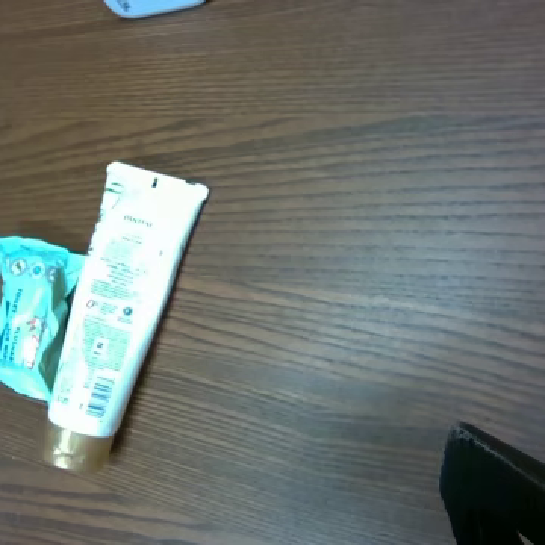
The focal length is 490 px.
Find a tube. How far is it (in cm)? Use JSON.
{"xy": [153, 202], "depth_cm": 35.3}
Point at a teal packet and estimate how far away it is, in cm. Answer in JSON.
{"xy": [40, 265], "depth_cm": 37.4}
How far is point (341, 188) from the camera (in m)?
0.327
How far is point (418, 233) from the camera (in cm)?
30.4
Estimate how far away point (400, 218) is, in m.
0.310
